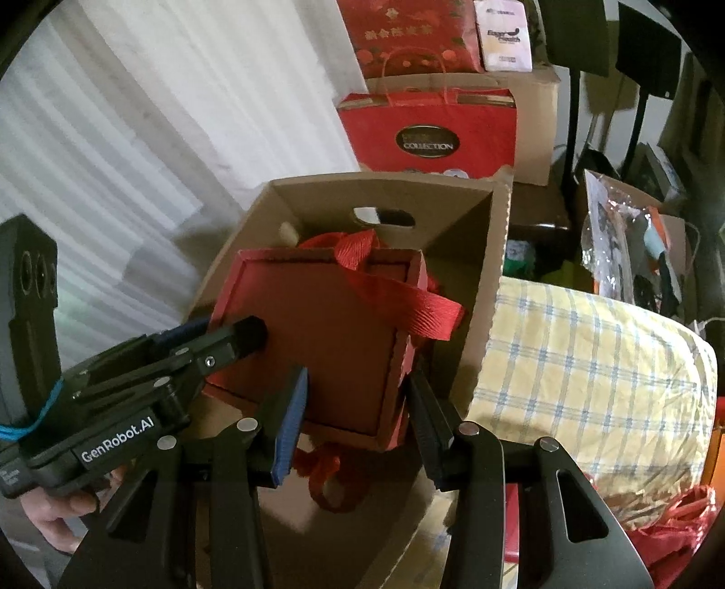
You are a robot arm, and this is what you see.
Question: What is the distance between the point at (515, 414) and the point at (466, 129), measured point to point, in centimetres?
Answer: 42.7

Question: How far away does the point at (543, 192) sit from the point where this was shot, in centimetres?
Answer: 48.9

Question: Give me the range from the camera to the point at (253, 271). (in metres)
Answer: 0.170

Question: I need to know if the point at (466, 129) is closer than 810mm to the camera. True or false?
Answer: True.

